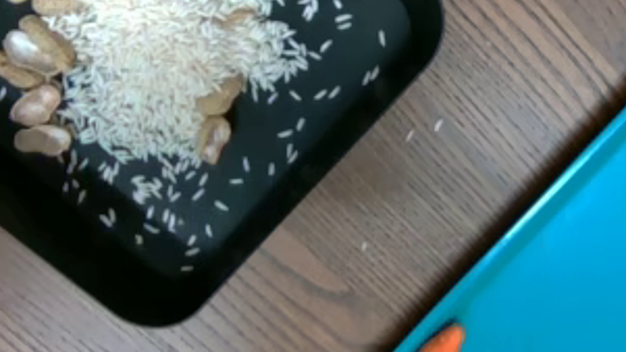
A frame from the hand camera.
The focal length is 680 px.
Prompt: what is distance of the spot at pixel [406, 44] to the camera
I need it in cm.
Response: 30.0

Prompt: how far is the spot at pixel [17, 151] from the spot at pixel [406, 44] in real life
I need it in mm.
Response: 177

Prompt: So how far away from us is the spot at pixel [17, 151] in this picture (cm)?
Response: 31.8

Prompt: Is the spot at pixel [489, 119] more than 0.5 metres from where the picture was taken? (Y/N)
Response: N

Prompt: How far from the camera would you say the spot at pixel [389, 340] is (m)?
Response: 0.330

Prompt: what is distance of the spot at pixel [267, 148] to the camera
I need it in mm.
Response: 314

